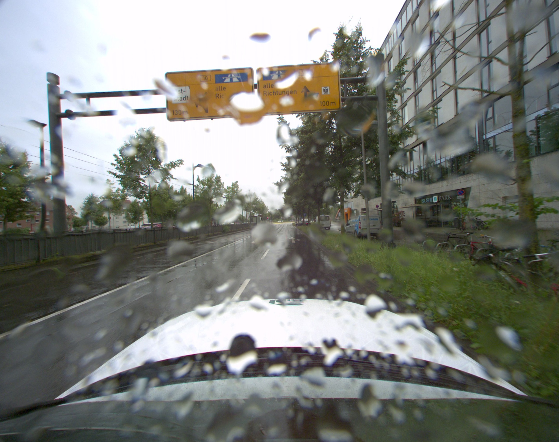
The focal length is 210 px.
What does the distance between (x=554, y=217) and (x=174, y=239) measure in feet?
80.5

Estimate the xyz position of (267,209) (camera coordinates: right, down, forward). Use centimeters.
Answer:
(-568, -352, 7248)

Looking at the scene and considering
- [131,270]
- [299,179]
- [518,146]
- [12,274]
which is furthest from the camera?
[299,179]

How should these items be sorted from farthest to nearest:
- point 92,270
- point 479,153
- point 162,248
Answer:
1. point 162,248
2. point 92,270
3. point 479,153

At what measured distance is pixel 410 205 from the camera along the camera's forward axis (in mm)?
27761

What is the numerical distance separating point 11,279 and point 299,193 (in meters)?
20.0

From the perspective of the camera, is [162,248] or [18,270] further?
[162,248]

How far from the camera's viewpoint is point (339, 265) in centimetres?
751

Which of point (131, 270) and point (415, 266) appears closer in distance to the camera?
point (415, 266)

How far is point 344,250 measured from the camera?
26.4ft

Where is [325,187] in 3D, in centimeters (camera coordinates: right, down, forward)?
(425, -319, 2119)

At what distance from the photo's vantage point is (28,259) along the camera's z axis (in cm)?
628

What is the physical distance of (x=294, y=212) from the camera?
201 feet

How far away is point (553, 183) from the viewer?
12.8 metres

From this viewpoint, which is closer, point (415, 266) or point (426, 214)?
point (415, 266)

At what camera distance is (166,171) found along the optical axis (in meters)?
12.6

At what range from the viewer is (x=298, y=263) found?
25.1 ft

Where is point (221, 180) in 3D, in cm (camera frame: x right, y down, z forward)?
(-692, -425, 2321)

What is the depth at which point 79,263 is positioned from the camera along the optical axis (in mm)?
7500

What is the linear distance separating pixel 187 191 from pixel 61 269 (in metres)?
62.2

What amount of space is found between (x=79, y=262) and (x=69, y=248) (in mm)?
584

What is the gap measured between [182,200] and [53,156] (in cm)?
5792

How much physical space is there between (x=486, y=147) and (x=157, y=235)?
47.0 feet
